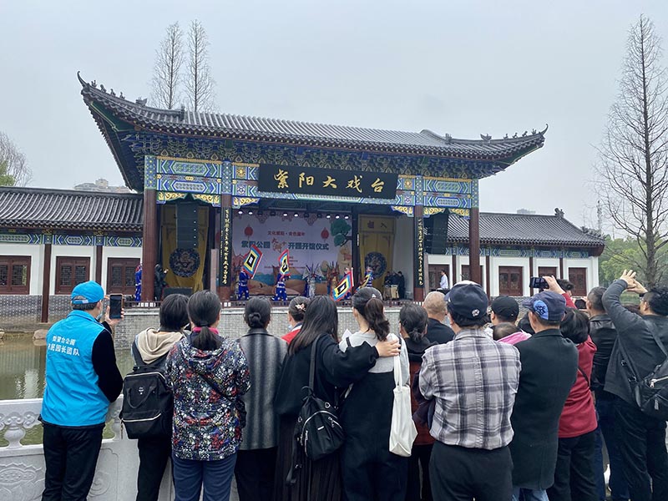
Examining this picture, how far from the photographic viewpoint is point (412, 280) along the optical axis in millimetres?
15367

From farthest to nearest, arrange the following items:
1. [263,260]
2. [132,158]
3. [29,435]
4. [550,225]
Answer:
1. [550,225]
2. [263,260]
3. [132,158]
4. [29,435]

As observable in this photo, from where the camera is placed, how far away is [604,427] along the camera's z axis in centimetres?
333

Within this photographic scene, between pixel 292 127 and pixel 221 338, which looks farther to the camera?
pixel 292 127

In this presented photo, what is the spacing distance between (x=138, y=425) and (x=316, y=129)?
1374 centimetres

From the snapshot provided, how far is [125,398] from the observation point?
97.8 inches

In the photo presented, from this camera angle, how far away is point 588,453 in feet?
9.07

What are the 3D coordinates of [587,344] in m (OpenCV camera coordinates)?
(1.60, 0.59, 2.89)

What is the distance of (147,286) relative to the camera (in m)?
11.4

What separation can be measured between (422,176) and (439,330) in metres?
11.6

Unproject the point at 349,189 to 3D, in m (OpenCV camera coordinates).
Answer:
(0.45, -1.77, 13.36)

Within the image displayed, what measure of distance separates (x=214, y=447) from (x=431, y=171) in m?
12.7

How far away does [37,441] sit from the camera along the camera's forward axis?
14.6 ft

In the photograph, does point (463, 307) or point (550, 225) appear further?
point (550, 225)

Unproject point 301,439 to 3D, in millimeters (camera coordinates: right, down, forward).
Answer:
(-168, 966, 2336)

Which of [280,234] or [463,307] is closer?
[463,307]

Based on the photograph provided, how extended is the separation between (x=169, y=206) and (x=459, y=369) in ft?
45.5

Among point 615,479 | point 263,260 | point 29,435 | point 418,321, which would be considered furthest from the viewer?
point 263,260

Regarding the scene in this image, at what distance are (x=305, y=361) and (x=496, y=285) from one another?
56.2 feet

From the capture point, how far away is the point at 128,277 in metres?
15.0

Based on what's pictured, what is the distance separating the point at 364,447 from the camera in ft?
7.67

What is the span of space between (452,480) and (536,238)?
18.5m

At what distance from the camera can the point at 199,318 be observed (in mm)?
2387
